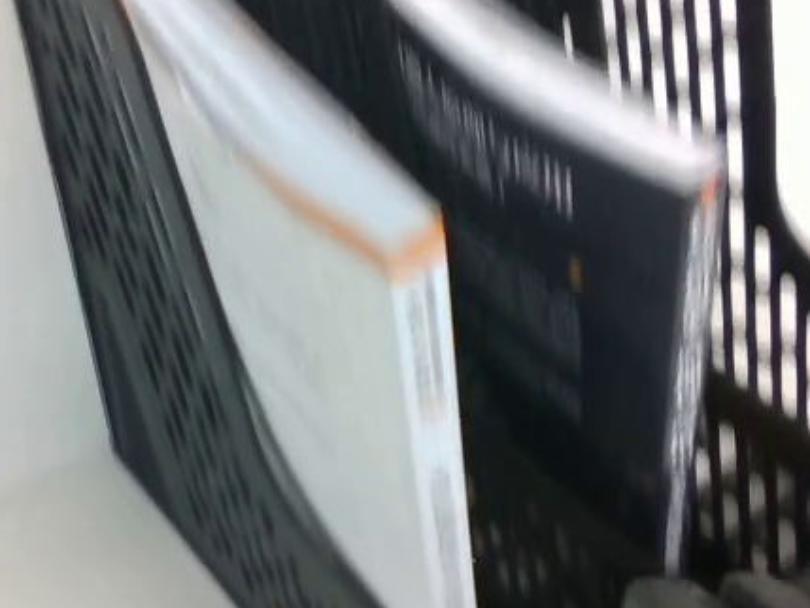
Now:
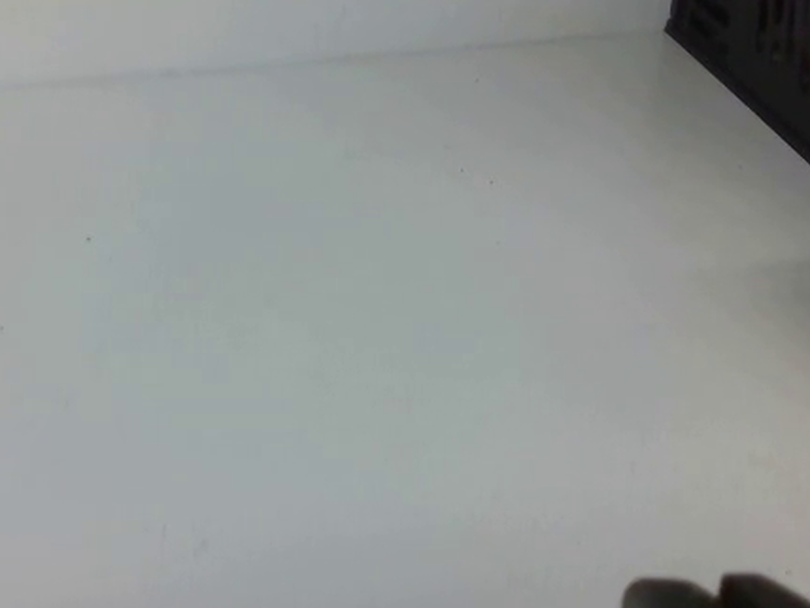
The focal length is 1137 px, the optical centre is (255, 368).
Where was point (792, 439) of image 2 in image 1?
out of view
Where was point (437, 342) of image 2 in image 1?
out of view
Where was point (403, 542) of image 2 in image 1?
out of view
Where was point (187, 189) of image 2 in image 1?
out of view
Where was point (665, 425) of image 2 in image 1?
out of view
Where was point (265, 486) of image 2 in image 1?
out of view
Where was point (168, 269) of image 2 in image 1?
out of view
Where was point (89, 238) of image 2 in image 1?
out of view
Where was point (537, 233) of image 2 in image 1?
out of view
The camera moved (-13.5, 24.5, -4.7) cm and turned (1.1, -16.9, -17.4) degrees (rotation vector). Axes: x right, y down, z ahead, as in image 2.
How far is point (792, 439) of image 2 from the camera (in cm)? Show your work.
Same point in image 1: out of view, so can't triangulate
Depth ≈ 34.7 cm
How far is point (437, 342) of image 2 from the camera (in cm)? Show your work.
Same point in image 1: out of view, so can't triangulate
Depth ≈ 38.9 cm
